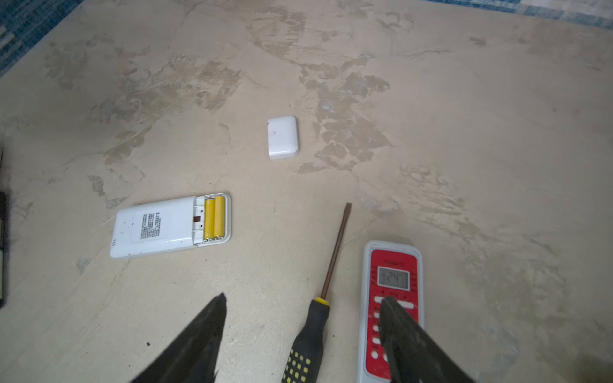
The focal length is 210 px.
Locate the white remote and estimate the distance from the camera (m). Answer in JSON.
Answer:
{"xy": [159, 225], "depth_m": 0.236}

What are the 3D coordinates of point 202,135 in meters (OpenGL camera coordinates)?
(-0.137, 0.068, -0.295)

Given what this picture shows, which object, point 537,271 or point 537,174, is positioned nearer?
point 537,271

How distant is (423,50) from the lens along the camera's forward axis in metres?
0.32

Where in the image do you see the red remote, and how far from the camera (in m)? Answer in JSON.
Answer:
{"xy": [393, 278], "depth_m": 0.198}

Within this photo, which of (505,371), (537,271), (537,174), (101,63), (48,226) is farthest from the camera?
(101,63)

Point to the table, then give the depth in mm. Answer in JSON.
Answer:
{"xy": [465, 132], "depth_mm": 263}

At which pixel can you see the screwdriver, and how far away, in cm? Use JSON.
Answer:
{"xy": [308, 341], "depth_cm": 18.2}

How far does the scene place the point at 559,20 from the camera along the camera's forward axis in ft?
1.03

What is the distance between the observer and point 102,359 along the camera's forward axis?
0.21m

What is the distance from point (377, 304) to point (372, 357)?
0.126 feet

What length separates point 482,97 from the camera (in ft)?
0.92

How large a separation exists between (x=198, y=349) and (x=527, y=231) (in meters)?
0.30

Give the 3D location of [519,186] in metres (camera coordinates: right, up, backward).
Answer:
(0.236, 0.003, -0.235)

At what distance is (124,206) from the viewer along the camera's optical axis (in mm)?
268

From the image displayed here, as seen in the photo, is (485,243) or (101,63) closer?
(485,243)

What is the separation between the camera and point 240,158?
27.8 centimetres

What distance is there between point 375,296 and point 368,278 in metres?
0.01

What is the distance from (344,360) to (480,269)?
0.15 meters

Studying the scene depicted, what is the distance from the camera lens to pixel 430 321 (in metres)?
0.20

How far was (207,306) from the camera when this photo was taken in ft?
0.27
